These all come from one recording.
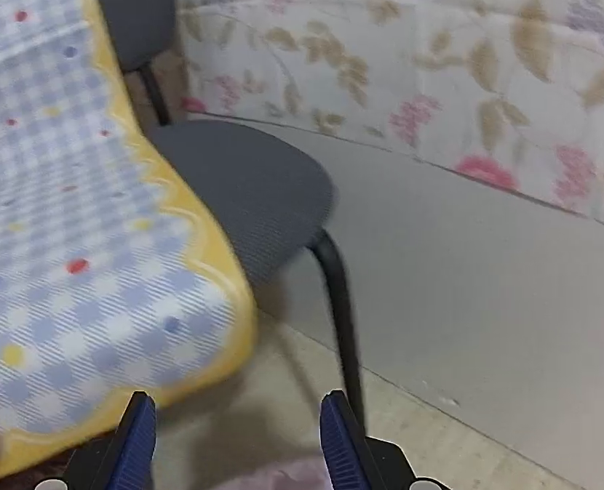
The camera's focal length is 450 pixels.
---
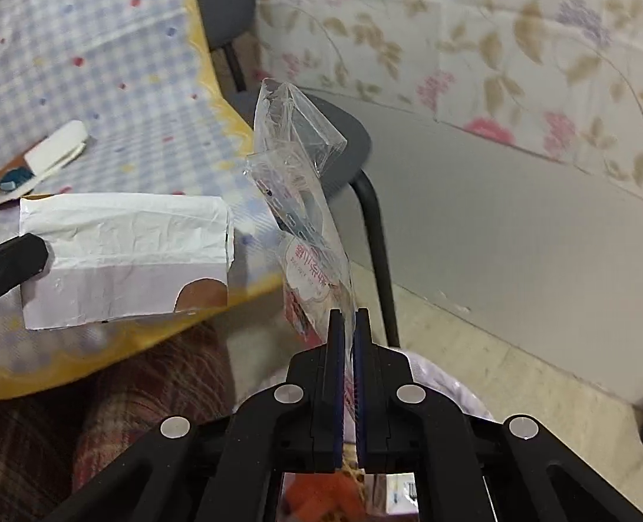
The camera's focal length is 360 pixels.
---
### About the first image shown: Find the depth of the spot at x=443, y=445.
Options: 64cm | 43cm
64cm

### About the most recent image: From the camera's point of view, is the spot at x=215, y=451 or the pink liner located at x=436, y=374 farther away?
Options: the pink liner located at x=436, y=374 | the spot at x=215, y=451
the pink liner located at x=436, y=374

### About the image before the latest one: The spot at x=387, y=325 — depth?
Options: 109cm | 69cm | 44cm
69cm

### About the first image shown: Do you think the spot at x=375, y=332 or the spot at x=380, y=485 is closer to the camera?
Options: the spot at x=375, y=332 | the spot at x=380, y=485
the spot at x=380, y=485

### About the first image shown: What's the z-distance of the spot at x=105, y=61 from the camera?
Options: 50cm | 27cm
50cm

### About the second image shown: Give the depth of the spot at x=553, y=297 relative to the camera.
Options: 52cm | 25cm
52cm

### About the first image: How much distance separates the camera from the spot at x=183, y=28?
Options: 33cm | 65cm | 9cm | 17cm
65cm

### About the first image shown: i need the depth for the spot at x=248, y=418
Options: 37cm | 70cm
70cm

